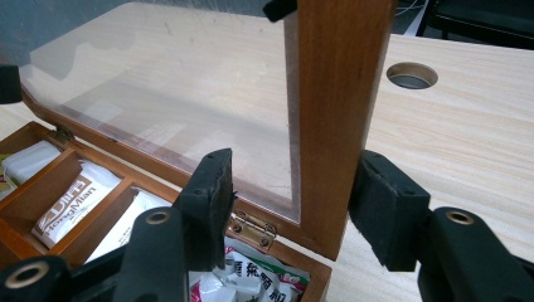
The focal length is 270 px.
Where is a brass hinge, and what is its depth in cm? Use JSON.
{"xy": [249, 229], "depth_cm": 13.7}
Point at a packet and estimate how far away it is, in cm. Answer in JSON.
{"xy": [95, 181], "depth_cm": 19.1}
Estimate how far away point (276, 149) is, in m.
0.085
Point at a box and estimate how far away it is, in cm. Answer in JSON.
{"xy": [161, 82], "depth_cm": 9.3}
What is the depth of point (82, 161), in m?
0.193
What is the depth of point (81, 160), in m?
0.193
